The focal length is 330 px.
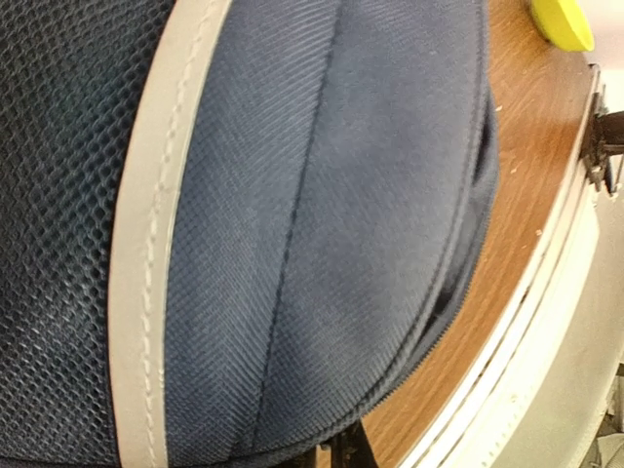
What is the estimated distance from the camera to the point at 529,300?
0.26 metres

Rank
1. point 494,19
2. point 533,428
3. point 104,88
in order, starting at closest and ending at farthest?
point 104,88
point 494,19
point 533,428

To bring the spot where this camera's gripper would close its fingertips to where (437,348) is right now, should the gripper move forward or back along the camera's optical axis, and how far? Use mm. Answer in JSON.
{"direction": "forward", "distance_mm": 111}

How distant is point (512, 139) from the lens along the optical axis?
24.1cm

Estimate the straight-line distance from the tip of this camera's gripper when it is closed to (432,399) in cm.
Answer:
14.8

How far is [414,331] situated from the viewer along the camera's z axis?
0.197 feet

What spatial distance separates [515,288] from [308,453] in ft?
0.81

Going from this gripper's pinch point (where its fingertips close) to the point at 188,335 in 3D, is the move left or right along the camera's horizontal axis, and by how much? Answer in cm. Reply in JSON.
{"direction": "left", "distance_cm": 2.3}

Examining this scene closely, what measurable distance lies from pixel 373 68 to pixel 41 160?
6.0cm

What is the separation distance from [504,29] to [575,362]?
40.4 centimetres

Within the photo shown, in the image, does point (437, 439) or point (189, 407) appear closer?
point (189, 407)

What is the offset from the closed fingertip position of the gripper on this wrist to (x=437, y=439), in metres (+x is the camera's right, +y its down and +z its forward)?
(0.089, 0.096, 0.117)

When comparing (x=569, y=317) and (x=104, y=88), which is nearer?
(x=104, y=88)

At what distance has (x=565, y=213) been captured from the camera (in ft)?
0.95

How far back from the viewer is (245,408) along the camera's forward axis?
54mm

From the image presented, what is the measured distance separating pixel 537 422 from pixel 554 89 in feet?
1.28

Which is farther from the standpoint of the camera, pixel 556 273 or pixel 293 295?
pixel 556 273

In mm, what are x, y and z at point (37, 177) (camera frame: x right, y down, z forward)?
(-49, -11, 41)

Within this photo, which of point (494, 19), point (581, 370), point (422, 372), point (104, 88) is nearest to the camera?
point (104, 88)

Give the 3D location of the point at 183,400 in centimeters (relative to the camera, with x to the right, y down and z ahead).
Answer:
(-2.4, 2.8, 5.0)

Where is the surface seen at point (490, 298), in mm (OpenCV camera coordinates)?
(132, 42, 228)

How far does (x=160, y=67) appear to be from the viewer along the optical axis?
43mm

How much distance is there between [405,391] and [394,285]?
0.549ft

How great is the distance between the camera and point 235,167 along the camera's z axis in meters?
0.05

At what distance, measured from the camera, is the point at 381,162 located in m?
0.06

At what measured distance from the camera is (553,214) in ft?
0.91
